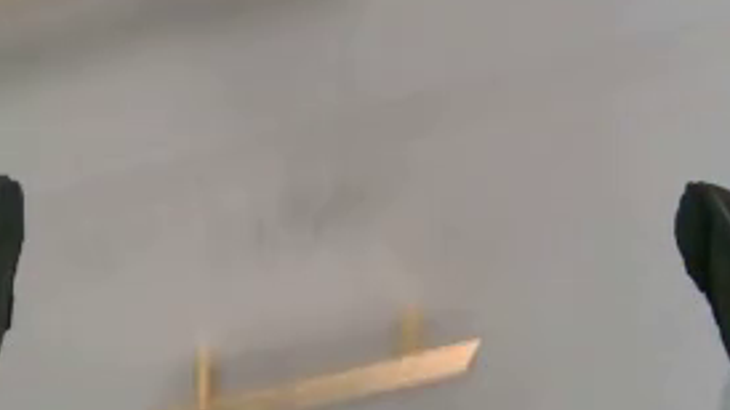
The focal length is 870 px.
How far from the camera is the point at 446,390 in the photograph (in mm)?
449

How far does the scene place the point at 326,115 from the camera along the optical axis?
31.1cm

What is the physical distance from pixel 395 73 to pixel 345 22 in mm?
28

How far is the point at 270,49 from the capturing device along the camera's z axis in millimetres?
288

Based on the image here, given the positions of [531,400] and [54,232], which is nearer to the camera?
[54,232]

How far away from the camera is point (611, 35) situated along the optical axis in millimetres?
303

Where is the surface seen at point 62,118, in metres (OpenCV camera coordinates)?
(-0.105, -0.030, 0.297)

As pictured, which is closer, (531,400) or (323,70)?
(323,70)

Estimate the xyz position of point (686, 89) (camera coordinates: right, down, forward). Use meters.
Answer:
(0.115, -0.042, 0.325)

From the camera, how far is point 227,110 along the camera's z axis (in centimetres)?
30.4

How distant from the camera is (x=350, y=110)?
31.1 cm

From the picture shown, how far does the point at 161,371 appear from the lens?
0.408 meters

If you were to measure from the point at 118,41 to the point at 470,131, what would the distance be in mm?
130

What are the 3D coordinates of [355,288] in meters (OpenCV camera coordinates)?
(-0.004, 0.037, 0.381)

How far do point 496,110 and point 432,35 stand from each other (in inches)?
1.70

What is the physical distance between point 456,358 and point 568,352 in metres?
0.056

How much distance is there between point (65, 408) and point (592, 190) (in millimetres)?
273

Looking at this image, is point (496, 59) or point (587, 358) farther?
point (587, 358)

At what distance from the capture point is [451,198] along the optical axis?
1.143 ft

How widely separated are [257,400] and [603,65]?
0.777ft

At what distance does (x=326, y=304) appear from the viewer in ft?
1.272
